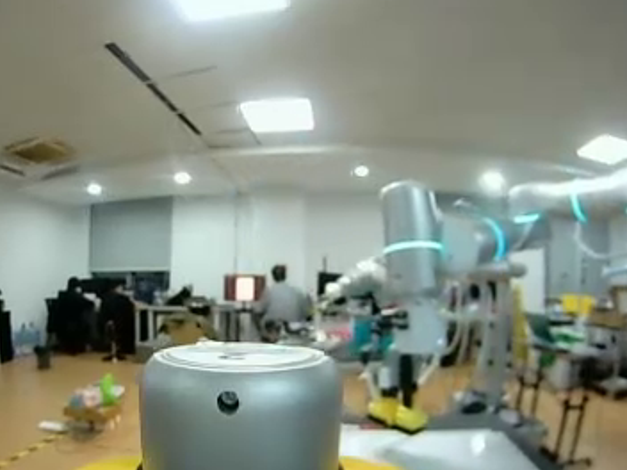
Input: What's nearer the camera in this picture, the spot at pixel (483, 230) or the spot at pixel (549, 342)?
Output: The spot at pixel (483, 230)
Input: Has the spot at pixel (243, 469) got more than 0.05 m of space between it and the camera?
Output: Yes
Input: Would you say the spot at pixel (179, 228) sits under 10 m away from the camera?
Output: Yes
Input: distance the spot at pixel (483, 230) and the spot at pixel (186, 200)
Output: ~5.09 m
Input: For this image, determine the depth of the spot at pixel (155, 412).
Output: ~0.07 m
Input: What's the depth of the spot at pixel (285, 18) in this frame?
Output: ~2.05 m
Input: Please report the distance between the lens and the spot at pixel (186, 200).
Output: ~5.30 m
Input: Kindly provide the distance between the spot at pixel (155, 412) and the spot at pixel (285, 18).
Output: ~2.41 m
